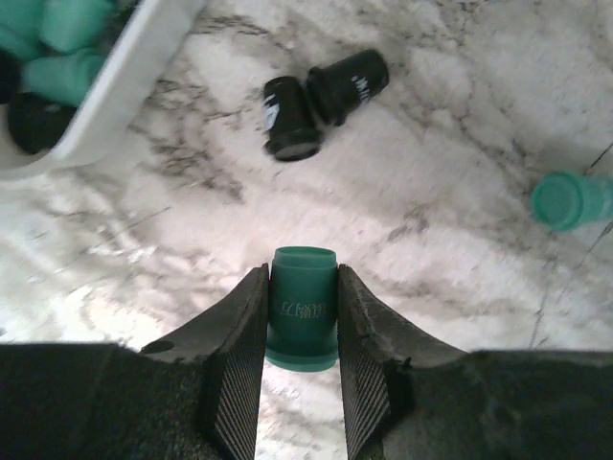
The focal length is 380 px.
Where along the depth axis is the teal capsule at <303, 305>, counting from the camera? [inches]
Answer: Approximately 5.3 inches
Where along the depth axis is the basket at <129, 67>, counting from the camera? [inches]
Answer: Approximately 7.3 inches
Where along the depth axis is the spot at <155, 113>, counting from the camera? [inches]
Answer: Approximately 9.5 inches
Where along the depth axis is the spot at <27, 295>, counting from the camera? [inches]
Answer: Approximately 10.2 inches
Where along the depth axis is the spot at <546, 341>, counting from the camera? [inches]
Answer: Approximately 9.8 inches
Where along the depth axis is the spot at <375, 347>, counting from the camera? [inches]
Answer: Approximately 2.9 inches
